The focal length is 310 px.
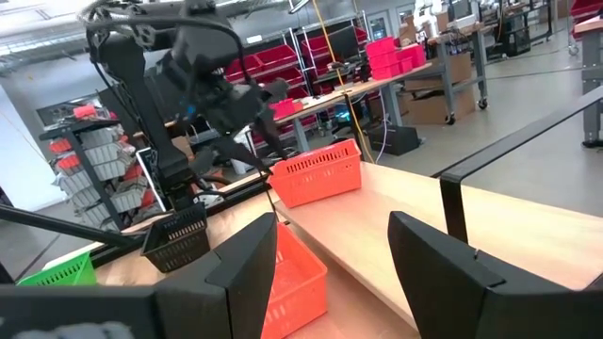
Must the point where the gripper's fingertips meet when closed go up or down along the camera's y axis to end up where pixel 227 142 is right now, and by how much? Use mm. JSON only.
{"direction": "up", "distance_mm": 57}

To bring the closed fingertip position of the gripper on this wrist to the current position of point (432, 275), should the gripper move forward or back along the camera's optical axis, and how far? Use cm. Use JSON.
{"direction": "back", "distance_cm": 3.3}

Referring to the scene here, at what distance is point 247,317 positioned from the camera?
7.0cm

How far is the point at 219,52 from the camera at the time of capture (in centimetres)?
34.1

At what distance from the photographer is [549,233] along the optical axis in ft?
0.92

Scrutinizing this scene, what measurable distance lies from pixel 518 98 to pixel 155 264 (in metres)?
4.16

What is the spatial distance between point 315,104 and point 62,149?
192.6cm

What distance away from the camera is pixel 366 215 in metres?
0.42

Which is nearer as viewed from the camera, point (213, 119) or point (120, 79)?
point (213, 119)

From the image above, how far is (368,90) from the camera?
2.65 meters

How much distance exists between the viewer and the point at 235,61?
35.8 cm

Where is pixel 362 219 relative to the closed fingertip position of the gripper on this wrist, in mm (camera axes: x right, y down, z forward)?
(69, 46, 298)

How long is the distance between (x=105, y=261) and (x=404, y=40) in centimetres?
350.5

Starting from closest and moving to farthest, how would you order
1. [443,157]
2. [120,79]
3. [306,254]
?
[306,254] < [120,79] < [443,157]

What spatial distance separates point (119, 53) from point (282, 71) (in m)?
3.73

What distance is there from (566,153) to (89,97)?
5397mm

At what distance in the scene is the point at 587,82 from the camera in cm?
192.8

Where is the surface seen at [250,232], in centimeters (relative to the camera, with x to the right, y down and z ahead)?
(-1.5, 1.7, 8.6)

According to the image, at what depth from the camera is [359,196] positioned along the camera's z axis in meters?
0.48

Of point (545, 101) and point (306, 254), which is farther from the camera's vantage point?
point (545, 101)

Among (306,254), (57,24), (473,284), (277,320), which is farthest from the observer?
(57,24)

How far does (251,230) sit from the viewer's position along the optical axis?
0.288ft

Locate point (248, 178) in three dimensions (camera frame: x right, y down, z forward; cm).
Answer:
(-14.4, 1.8, 80.9)

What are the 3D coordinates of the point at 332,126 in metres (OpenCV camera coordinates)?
(0.395, -0.605, 4.122)

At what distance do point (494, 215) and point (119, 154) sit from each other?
8.885ft

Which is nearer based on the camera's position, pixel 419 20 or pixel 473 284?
pixel 473 284

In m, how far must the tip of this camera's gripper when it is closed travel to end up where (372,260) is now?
0.24
